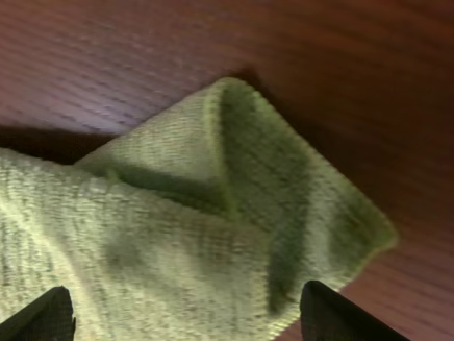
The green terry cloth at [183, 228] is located 2.6 cm from the end effector's fingertips.
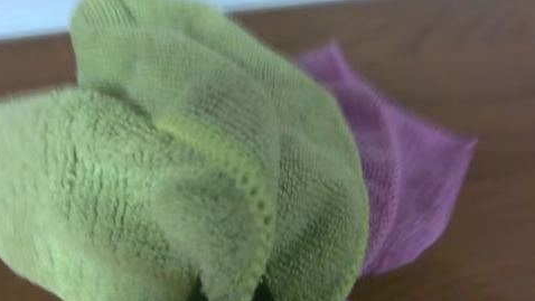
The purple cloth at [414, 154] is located 15.5 cm from the end effector's fingertips.
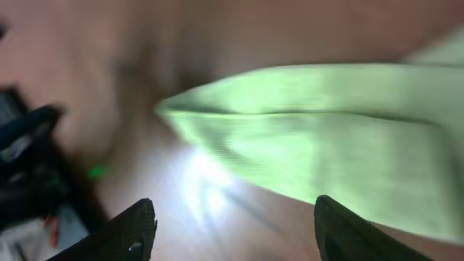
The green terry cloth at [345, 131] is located 15.9 cm from the end effector's fingertips.
